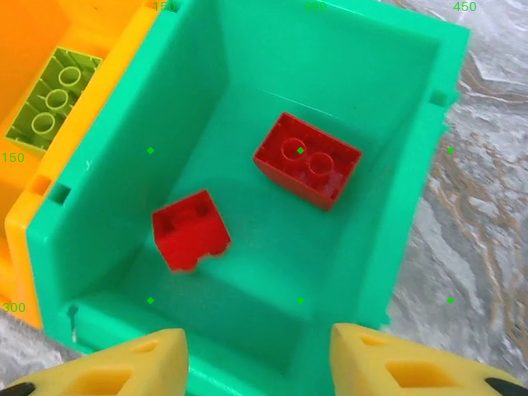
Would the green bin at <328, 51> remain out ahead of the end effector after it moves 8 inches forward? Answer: No
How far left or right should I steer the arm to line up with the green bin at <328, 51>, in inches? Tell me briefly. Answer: Looks like 1.3 inches to the right.
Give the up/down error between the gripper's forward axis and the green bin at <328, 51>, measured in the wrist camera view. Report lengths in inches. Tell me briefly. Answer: Looks like 2.6 inches up.
